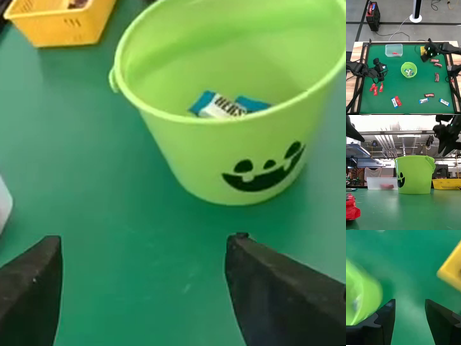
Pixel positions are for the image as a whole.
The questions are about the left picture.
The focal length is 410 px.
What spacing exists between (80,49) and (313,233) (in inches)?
13.36

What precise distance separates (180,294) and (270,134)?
130mm

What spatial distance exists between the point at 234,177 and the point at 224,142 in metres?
0.047

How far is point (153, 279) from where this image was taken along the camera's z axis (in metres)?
0.308

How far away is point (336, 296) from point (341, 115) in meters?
0.320

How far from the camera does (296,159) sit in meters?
0.300

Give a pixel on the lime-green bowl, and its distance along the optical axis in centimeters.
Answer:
[238, 88], 37.7 centimeters

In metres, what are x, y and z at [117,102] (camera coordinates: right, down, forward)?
(-0.058, -0.073, 0.425)

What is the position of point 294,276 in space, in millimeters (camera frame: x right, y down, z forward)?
(23, 20, 84)

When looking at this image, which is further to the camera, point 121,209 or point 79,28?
point 79,28

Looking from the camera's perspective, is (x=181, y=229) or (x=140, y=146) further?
(x=140, y=146)

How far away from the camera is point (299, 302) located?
7.6 centimetres

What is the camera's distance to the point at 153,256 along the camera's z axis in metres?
0.319

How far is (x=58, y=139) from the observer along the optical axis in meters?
0.409

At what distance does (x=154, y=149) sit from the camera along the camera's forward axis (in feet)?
1.250

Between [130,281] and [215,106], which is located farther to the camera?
[215,106]

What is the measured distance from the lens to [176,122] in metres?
0.241

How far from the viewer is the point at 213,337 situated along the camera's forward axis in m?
0.278
